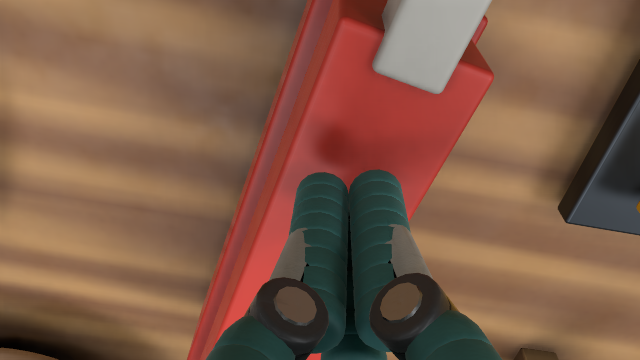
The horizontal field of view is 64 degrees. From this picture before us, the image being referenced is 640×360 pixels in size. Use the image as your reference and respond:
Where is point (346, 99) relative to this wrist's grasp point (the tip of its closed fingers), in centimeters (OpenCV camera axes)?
(0.0, -3.3, 0.8)

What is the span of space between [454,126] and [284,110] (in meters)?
0.067

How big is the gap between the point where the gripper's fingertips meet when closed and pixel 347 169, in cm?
2.5

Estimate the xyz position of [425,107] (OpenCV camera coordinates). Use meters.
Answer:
(0.028, -0.020, 0.138)

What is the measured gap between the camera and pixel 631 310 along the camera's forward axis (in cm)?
29.8

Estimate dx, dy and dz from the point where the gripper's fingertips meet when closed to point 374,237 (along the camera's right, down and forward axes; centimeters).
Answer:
(0.4, 0.1, -2.1)

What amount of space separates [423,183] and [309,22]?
6.4 centimetres

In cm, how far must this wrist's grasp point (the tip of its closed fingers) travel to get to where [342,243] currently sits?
1.7

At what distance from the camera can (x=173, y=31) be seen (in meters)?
0.215

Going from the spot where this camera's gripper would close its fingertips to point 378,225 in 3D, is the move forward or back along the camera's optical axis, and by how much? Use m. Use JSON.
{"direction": "back", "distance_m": 0.018}

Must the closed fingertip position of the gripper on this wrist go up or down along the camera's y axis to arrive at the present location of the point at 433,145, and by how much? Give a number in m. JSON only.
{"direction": "up", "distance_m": 0.021}

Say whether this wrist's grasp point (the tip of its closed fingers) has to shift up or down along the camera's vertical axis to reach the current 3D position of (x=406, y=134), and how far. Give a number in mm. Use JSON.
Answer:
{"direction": "up", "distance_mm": 24}

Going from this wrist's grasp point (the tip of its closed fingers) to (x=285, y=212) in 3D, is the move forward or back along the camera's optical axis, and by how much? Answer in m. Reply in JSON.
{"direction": "forward", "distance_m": 0.030}

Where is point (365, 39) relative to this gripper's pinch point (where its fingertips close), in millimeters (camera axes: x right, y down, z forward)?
(4, -47, -2)

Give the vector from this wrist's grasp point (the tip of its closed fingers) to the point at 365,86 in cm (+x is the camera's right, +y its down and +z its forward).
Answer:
(0.4, -3.6, 0.5)

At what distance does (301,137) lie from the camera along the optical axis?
14.4 cm

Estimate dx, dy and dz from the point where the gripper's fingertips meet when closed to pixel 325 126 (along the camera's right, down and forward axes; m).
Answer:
(-0.006, -0.027, 0.012)

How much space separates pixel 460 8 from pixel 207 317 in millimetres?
188

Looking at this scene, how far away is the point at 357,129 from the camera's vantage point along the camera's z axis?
0.142 meters

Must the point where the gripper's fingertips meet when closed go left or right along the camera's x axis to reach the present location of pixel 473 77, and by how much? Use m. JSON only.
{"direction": "right", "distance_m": 0.032}
